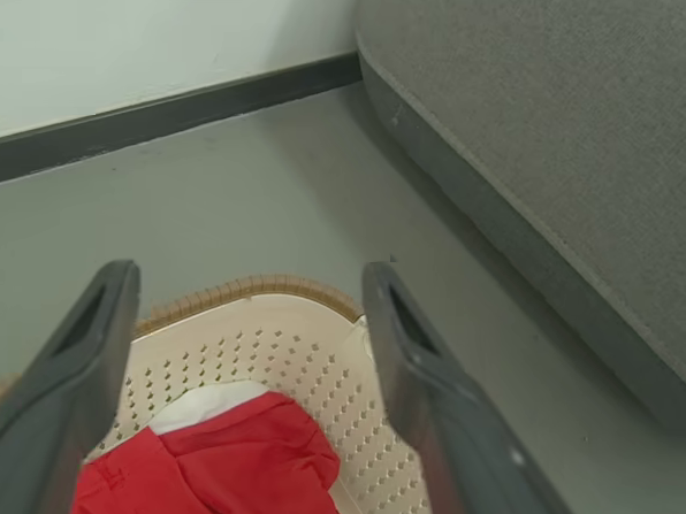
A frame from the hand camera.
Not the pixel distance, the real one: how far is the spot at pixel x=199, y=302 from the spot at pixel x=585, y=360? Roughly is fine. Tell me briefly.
About 394 millimeters.
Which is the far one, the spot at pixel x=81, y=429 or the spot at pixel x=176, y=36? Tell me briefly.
The spot at pixel x=176, y=36 is the more distant one.
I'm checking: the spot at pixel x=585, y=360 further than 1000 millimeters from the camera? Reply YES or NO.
NO
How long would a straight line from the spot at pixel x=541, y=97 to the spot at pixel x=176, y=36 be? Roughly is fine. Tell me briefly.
Best guess: 305 millimeters.
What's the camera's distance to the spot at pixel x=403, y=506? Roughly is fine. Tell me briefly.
It's 350 millimeters away.
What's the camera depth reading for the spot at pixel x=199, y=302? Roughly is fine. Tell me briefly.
293 millimeters, roughly.
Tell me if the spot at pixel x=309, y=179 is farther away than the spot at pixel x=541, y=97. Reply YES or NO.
YES
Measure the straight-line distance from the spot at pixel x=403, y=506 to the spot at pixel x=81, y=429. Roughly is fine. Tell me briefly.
approx 312 millimeters
